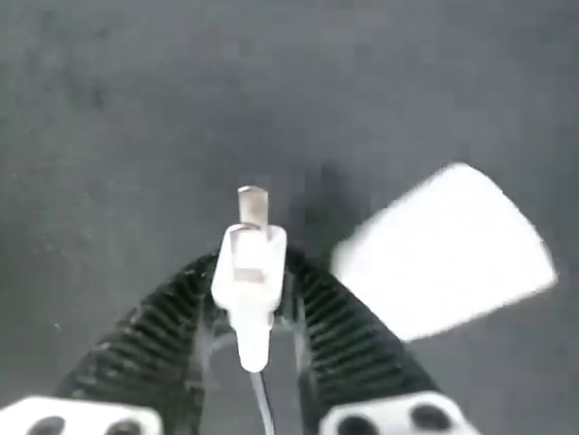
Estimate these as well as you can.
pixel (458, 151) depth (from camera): 12.1 cm
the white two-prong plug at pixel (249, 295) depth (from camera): 11.6 cm
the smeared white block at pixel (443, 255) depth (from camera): 14.3 cm
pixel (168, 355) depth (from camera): 9.3 cm
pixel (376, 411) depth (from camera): 7.8 cm
